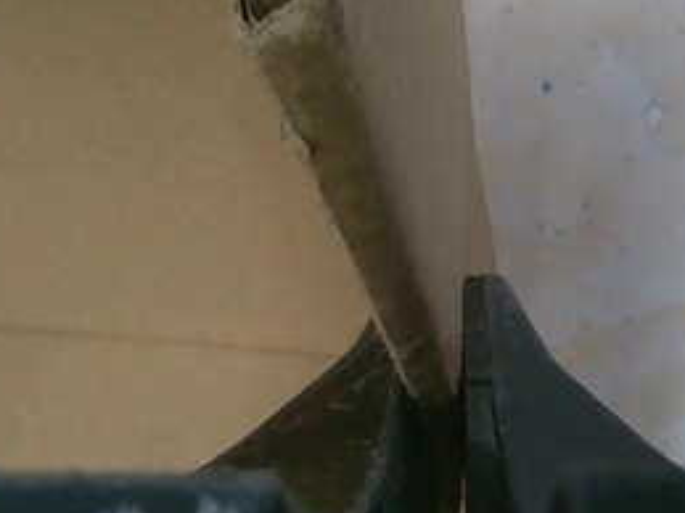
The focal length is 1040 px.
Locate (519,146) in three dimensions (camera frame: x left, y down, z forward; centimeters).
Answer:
(-4.2, -2.6, 24.0)

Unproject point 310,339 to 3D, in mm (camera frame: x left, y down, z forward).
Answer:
(7, 19, 246)

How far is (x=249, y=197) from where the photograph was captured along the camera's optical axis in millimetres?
195

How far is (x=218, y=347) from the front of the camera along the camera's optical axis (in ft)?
0.833

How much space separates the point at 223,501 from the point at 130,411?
22.4cm

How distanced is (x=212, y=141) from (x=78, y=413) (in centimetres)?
10.1

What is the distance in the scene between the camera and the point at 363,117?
72 mm

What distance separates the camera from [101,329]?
257mm

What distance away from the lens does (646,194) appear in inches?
8.96

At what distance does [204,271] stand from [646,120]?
0.340ft

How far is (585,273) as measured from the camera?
0.231m

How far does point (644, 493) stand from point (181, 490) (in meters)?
0.015

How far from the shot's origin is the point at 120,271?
0.229m

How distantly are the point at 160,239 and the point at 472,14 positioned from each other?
9.5cm

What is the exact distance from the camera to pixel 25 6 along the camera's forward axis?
0.159 meters

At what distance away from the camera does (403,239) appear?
8.6 cm

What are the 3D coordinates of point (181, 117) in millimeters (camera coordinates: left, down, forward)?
(27, -23, 177)
